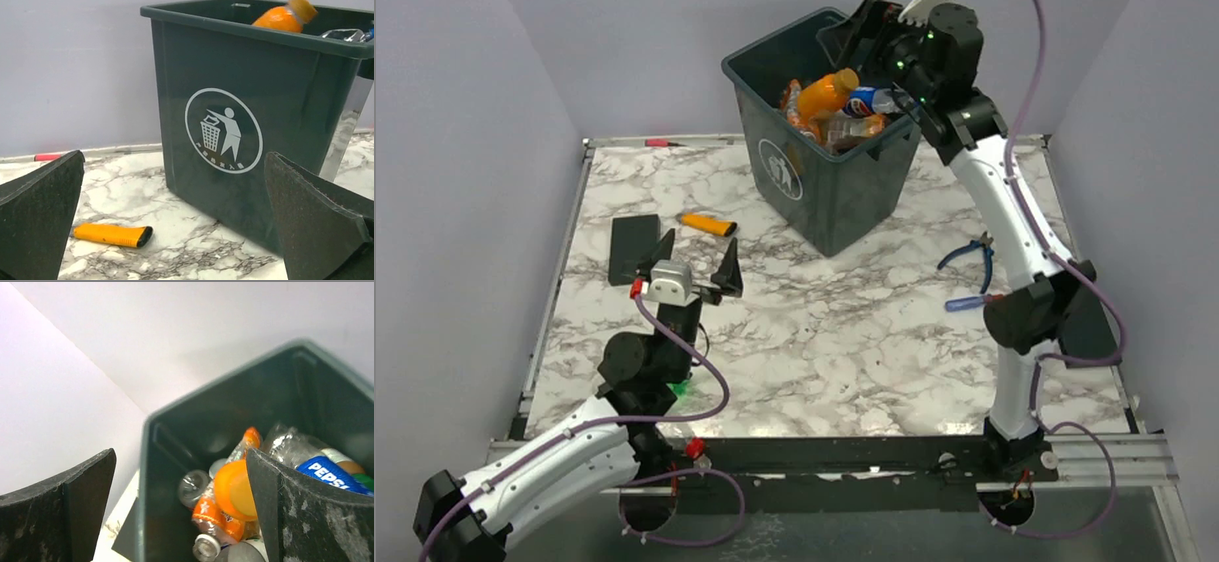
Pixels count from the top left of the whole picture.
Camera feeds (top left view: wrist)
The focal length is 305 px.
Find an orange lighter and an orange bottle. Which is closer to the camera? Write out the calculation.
Orange lighter: at (111, 233), depth ≈ 47.8 cm
Orange bottle: at (281, 15), depth ≈ 39.8 cm
Compare the depths: 39.8 < 47.8
Answer: orange bottle
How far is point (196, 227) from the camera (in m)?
0.521
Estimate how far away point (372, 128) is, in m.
0.860
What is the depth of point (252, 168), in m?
0.419
